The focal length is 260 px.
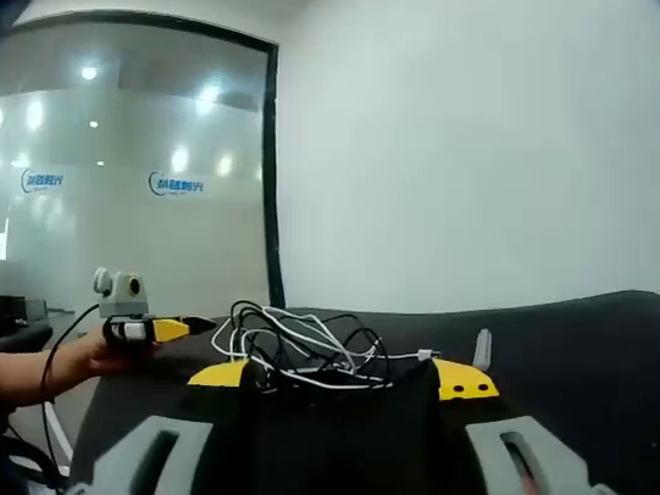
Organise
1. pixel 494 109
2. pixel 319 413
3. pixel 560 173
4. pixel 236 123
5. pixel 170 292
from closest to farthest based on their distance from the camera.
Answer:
pixel 319 413 < pixel 560 173 < pixel 494 109 < pixel 170 292 < pixel 236 123

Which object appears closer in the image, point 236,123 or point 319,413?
point 319,413

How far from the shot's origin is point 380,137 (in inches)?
28.71

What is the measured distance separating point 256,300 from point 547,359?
1083 mm

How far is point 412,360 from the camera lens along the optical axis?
1.014ft

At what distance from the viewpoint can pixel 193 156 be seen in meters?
0.97

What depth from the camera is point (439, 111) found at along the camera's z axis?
1.889 feet

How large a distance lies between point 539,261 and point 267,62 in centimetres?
168.7

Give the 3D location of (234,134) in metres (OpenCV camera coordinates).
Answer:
(-0.467, -0.542, 1.108)

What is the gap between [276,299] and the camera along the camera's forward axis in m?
1.14

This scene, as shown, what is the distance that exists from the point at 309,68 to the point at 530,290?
123.0 cm

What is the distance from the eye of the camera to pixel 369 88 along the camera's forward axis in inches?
29.66

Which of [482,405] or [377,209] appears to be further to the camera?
[377,209]

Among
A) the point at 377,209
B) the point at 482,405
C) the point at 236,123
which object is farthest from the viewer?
the point at 236,123

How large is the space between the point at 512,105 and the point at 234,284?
3.776ft

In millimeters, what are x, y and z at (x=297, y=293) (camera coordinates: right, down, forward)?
(-138, 190, 1059)

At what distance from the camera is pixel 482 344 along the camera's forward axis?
11.07 inches

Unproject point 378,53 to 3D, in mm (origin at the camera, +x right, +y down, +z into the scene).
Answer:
(162, -688, 711)

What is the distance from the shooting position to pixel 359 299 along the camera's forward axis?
31.60 inches

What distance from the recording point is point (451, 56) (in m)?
0.52

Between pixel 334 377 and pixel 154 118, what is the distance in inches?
47.43

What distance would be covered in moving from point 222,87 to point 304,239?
3.059 feet

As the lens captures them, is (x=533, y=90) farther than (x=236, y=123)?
No
